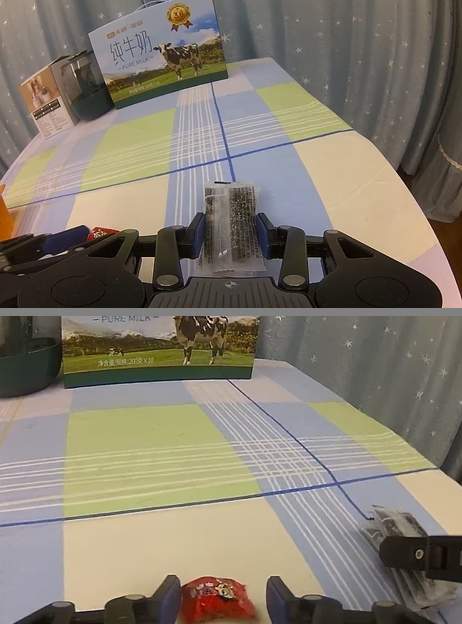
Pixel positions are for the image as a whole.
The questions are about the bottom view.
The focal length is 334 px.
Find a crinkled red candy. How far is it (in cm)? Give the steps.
Location: (219, 598)
Endpoints: (215, 577), (219, 619)
Apparent span = sqrt((219 - 215)^2 + (619 - 577)^2) = 42 px
True span: about 2.2 cm
Distance from the camera = focal length * true span / apparent span = 334 * 2.2 / 42 = 17.5 cm
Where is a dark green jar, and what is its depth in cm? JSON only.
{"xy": [17, 336], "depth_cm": 32.5}
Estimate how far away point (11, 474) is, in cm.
23.6
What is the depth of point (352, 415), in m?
0.417
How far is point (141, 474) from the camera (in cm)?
25.7
